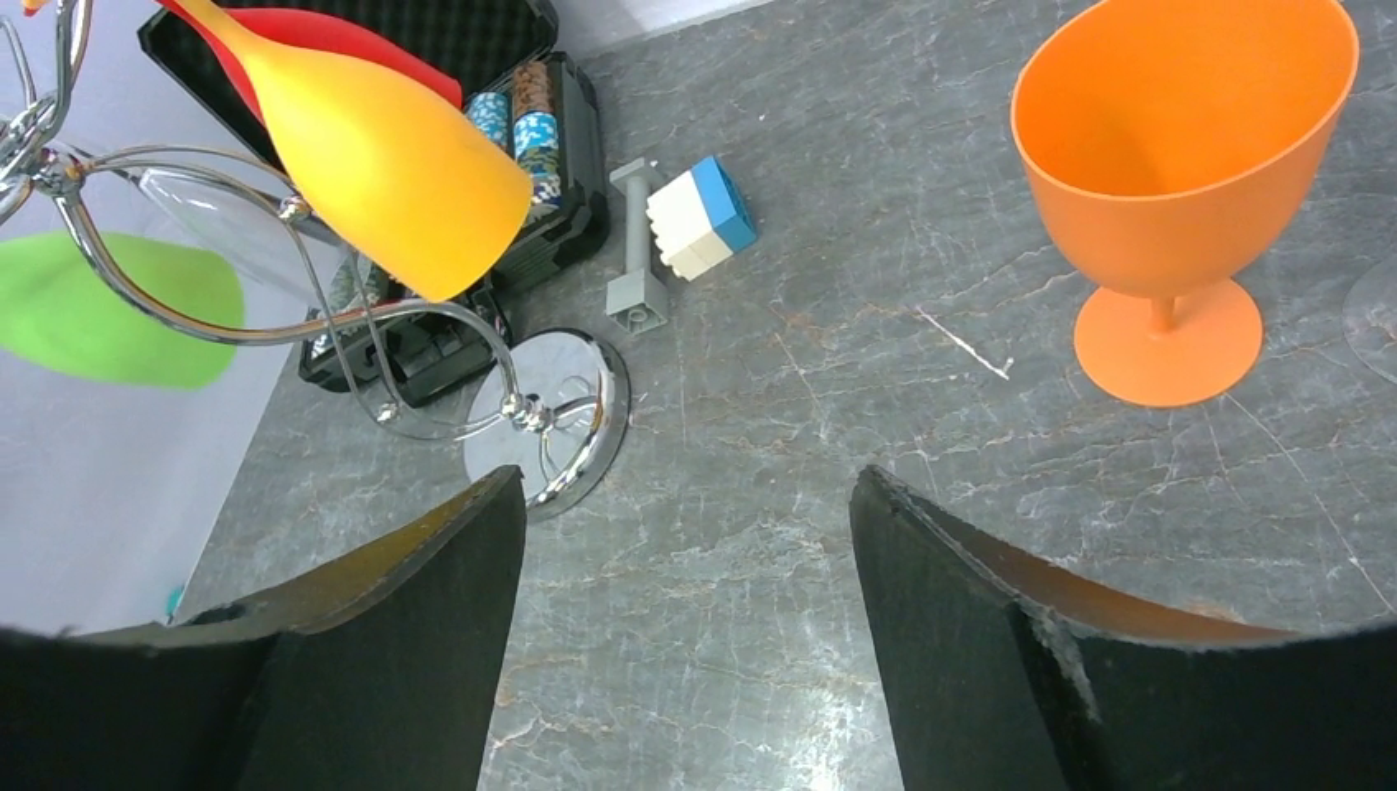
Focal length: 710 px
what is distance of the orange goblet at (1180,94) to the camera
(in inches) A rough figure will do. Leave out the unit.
10
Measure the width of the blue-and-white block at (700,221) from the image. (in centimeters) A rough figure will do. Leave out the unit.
6
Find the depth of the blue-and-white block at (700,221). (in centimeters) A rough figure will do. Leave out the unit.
48
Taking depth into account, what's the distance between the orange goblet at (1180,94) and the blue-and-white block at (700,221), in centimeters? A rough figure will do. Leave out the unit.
29
